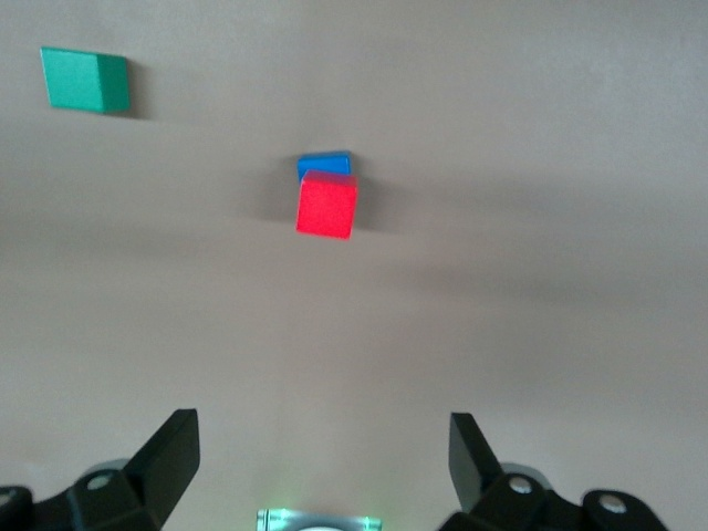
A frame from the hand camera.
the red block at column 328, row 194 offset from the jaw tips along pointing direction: 0.22 m
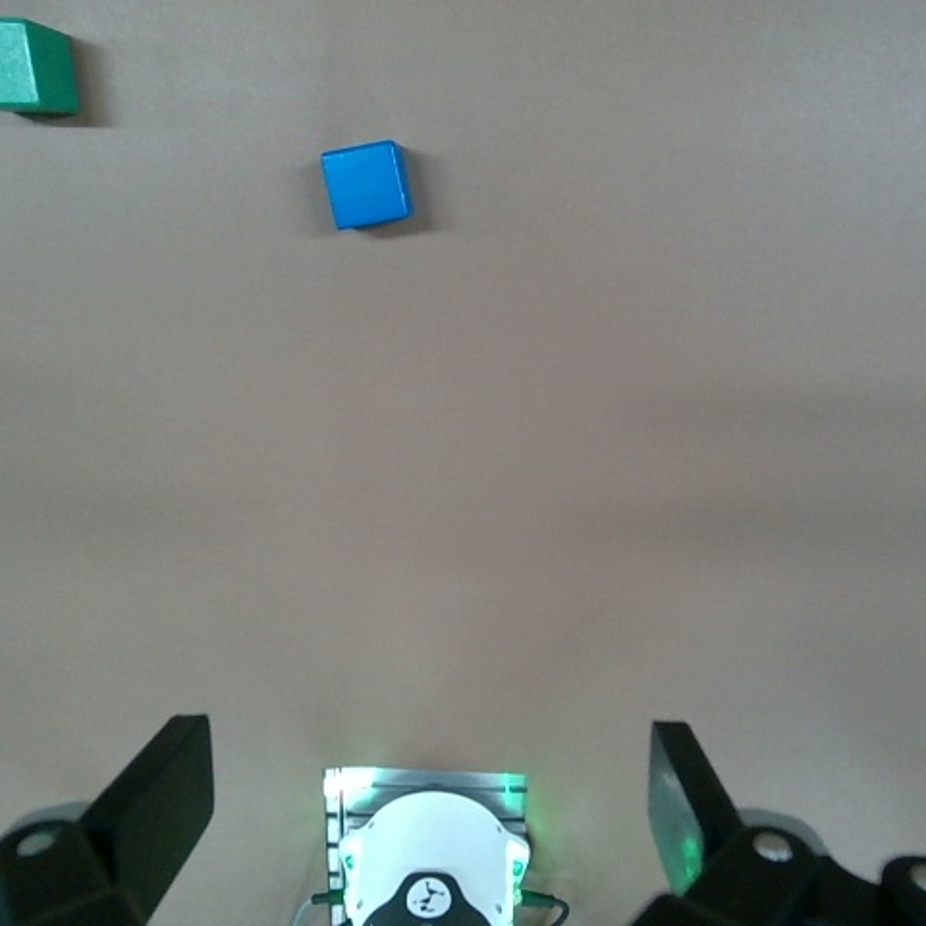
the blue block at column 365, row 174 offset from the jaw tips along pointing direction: 0.36 m
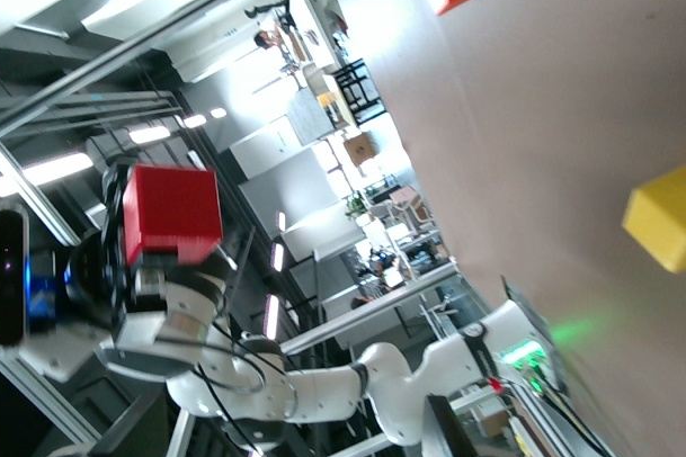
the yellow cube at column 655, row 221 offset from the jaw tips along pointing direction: 0.13 m
